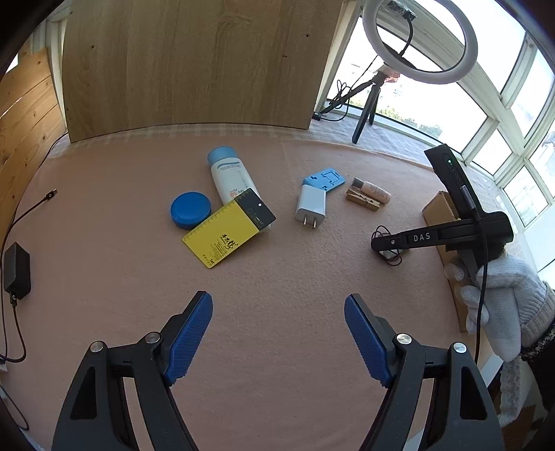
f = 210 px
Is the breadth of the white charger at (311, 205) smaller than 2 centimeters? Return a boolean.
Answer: false
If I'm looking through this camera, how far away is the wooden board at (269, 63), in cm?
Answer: ~29.7 centimeters
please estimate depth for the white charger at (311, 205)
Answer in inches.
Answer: ~10.5 inches
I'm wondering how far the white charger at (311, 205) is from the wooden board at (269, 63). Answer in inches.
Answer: ~11.3 inches
